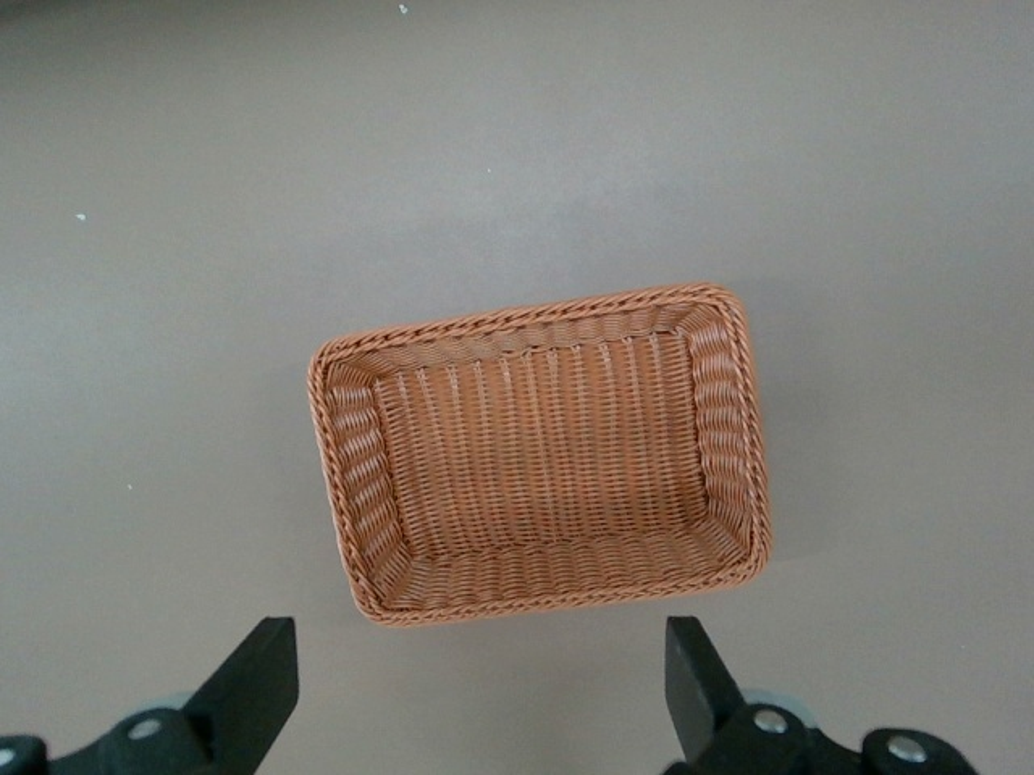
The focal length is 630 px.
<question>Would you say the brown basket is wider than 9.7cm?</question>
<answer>Yes</answer>
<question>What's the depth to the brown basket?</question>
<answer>54.7cm</answer>
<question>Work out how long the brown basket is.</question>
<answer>34.1cm</answer>
